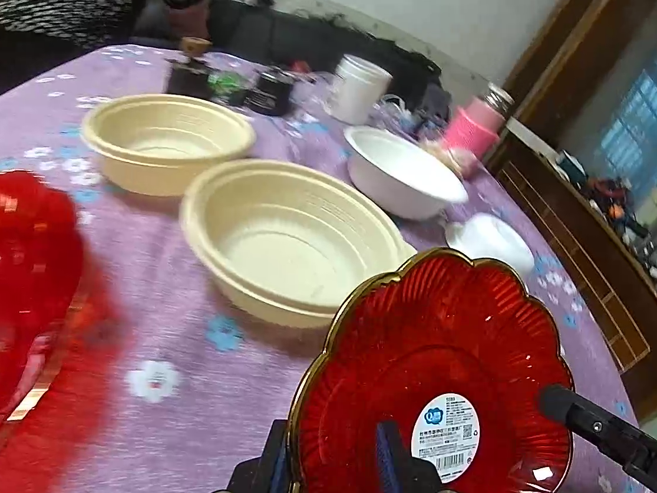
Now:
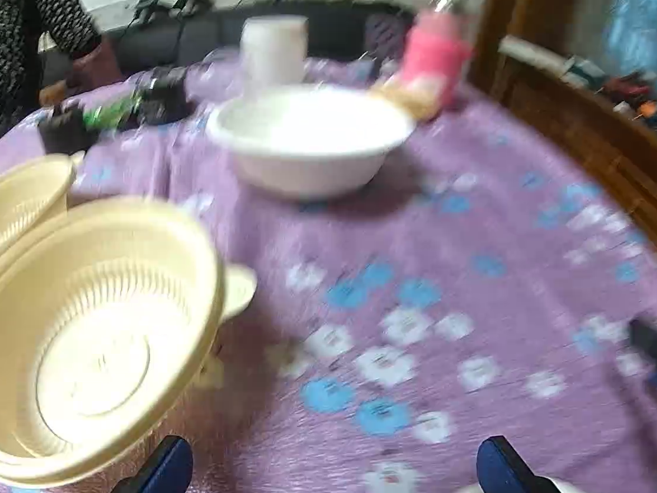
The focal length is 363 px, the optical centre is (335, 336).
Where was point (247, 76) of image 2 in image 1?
[335, 101]
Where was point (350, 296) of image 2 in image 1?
hidden
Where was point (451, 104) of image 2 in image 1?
[471, 173]
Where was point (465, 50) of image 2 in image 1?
[496, 138]
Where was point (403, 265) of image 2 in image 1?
hidden
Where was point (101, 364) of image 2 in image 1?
[283, 270]
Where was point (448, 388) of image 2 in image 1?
hidden
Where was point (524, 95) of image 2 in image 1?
[510, 172]
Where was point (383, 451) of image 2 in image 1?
hidden
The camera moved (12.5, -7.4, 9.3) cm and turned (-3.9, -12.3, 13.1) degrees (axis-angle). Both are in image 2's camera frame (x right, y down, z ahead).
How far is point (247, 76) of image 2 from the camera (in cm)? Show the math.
Same point in image 1: (335, 101)
Lens distortion: too large to triangulate
Depth: about 37.7 cm
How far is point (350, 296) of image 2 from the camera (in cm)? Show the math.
Same point in image 1: hidden, so can't triangulate
Depth: about 20.0 cm
